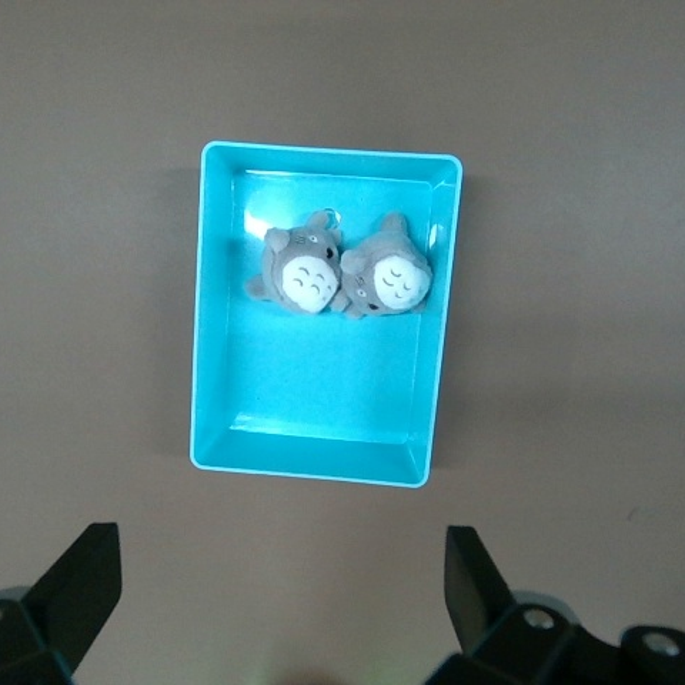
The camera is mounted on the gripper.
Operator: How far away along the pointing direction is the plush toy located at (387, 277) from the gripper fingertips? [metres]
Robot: 0.394 m
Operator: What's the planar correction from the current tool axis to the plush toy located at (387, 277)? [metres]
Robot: 0.079 m to the right, 0.098 m up
